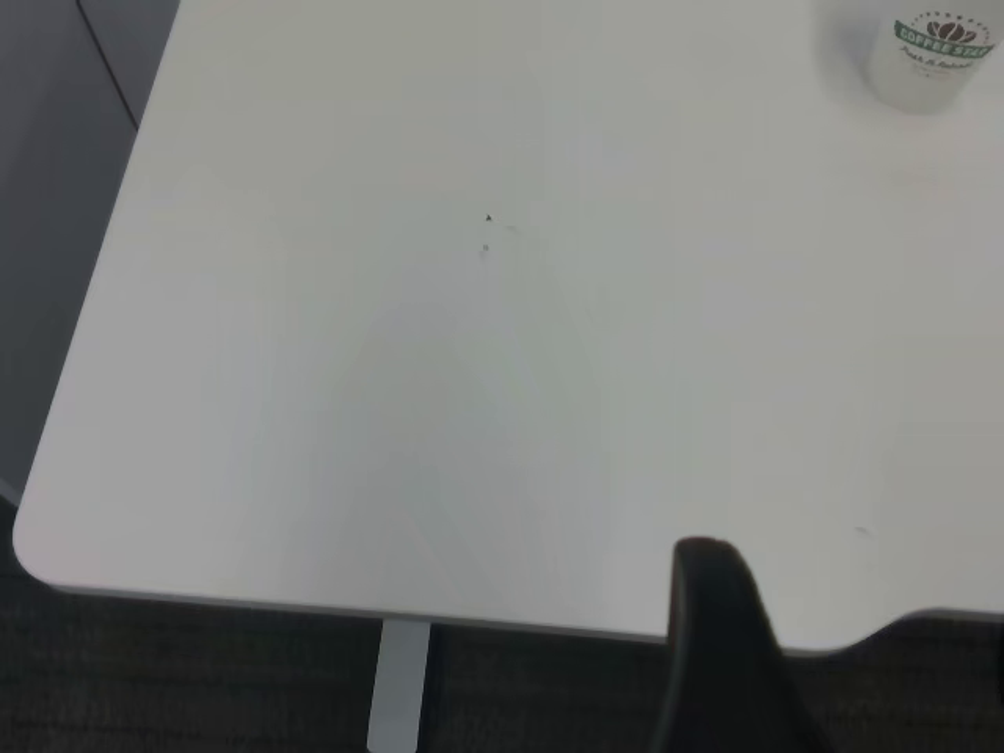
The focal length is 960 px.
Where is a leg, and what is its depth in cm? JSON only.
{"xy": [399, 684], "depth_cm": 122.5}
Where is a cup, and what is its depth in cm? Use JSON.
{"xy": [935, 55], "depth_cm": 55.8}
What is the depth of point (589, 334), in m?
0.532
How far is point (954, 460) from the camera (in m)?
0.501
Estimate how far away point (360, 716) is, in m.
1.227
